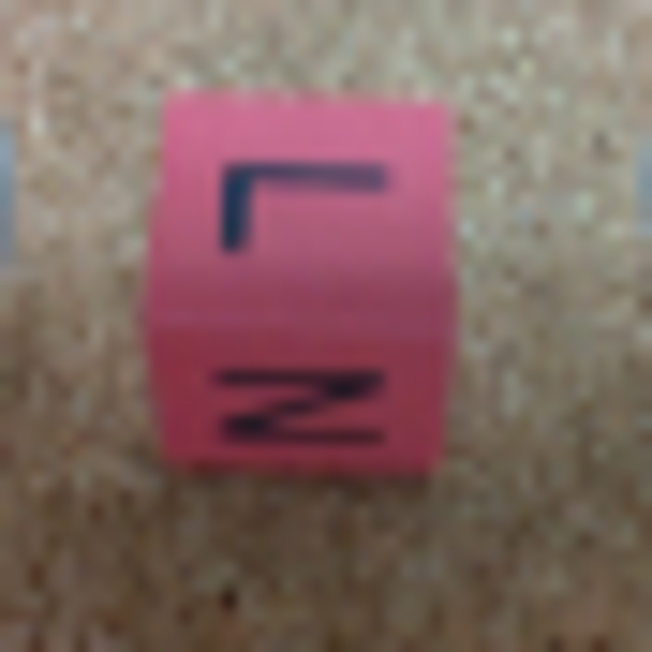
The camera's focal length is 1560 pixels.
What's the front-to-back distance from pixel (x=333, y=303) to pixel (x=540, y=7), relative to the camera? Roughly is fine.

Roughly 3 in farther from the camera.

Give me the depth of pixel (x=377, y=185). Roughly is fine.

I'd estimate 7 in.

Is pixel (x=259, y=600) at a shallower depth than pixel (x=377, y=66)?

Yes

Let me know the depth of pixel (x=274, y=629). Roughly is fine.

Maybe 7 in.

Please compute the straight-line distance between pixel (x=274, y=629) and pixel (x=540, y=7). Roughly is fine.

They're about 4 in apart.

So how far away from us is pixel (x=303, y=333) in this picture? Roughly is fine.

Somewhere near 7 in.

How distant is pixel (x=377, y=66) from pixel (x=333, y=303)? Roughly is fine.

I'd say 3 in.

